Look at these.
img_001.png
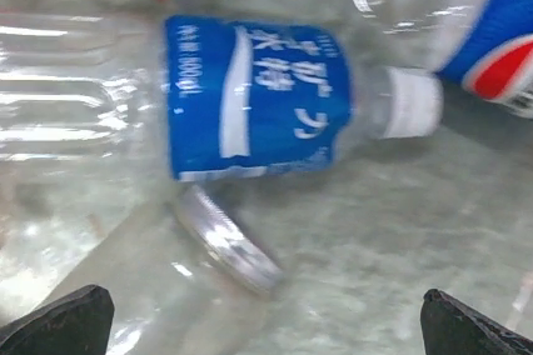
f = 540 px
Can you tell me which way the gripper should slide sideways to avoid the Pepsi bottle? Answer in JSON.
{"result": "left"}
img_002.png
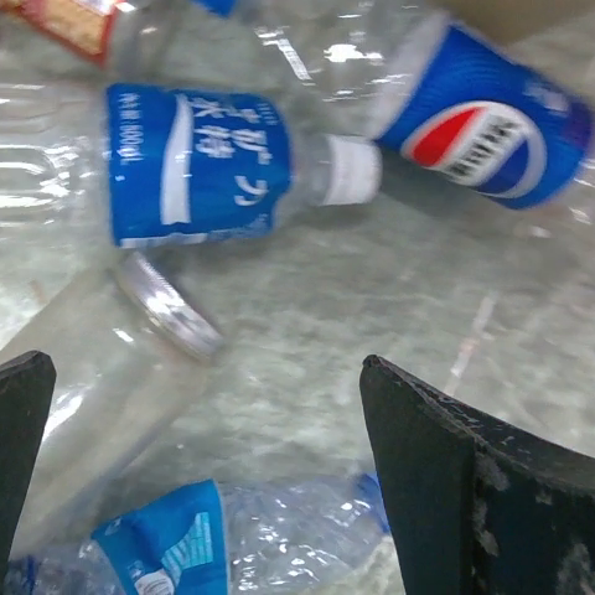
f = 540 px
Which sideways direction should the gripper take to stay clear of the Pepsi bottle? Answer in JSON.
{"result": "left"}
